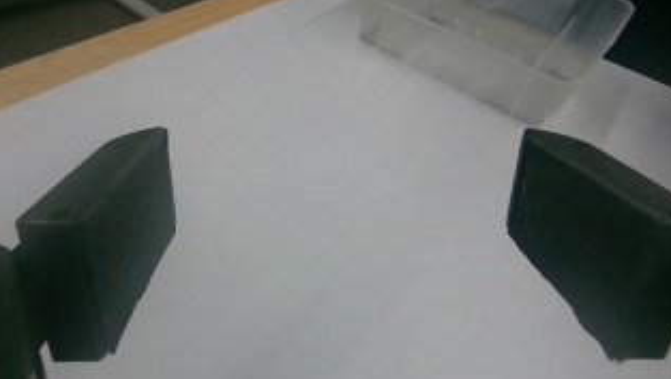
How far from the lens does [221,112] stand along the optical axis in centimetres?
37.2

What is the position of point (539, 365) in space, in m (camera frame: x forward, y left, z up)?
(0.276, -0.116, -0.101)

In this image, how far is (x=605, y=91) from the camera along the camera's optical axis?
20.40 inches

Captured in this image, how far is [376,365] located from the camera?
255 mm

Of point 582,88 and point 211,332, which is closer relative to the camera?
point 211,332

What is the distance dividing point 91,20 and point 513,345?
1756 mm

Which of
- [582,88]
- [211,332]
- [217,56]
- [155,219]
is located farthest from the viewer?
[582,88]

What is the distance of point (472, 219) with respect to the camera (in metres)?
0.34

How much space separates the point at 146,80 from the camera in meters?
0.38

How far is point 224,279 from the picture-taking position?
0.889ft

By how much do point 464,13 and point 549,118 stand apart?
141 mm

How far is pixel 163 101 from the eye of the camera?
36.6cm

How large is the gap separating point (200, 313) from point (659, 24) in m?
0.62

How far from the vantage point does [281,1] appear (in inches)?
20.58

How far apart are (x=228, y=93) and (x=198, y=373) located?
236mm

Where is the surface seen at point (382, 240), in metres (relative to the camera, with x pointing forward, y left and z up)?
(0.315, -0.031, -0.034)

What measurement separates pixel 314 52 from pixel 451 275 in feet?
0.87

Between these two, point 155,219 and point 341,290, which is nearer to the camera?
point 155,219

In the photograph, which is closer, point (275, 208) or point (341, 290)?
point (341, 290)

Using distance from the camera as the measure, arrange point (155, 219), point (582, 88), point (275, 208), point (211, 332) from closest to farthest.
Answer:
1. point (155, 219)
2. point (211, 332)
3. point (275, 208)
4. point (582, 88)

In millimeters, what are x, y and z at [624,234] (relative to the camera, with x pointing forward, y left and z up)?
(78, -47, -7)

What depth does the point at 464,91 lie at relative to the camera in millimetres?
460
